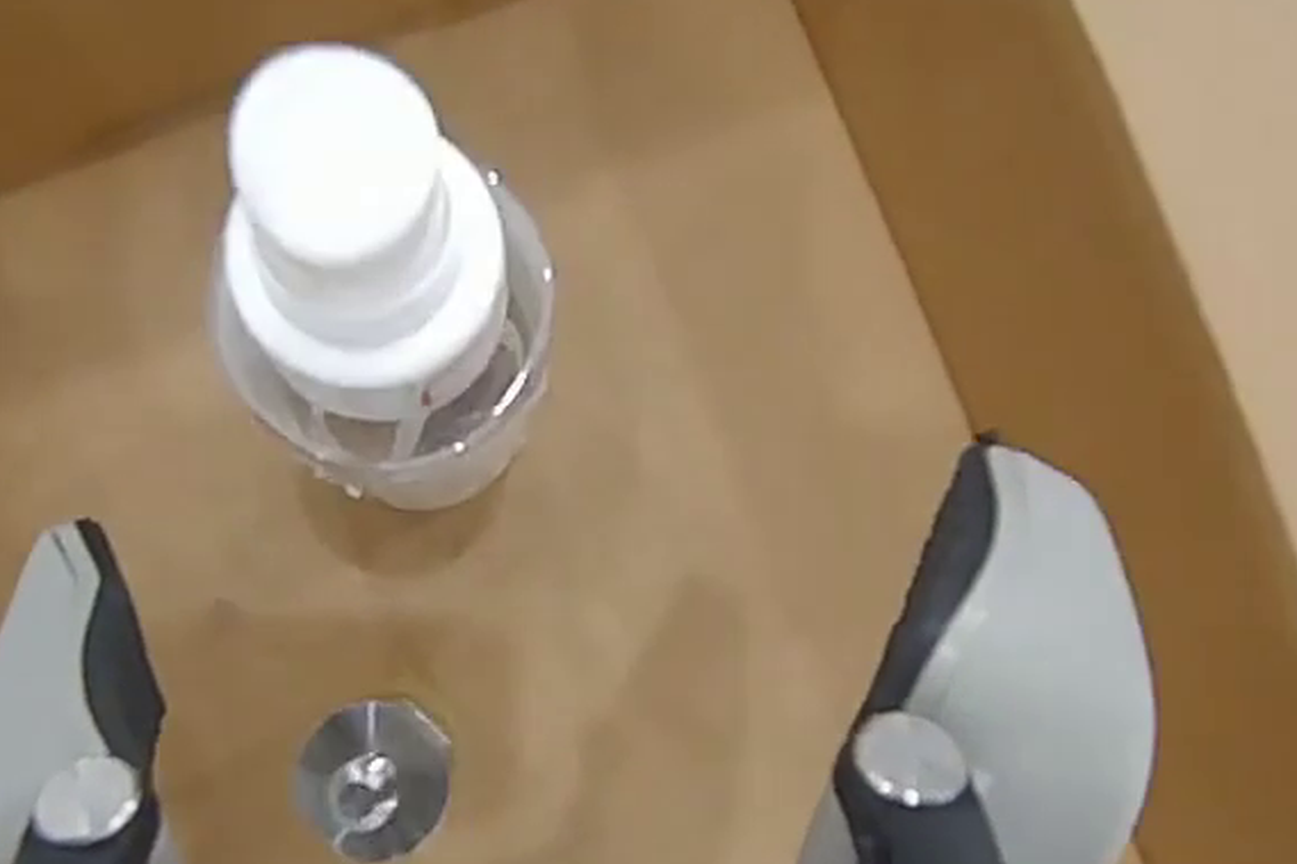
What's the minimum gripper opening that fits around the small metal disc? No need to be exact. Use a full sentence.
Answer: The small metal disc is approximately 29 mm in width.
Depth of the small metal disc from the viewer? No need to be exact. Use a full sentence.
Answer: The image puts the small metal disc at a depth of 210 mm.
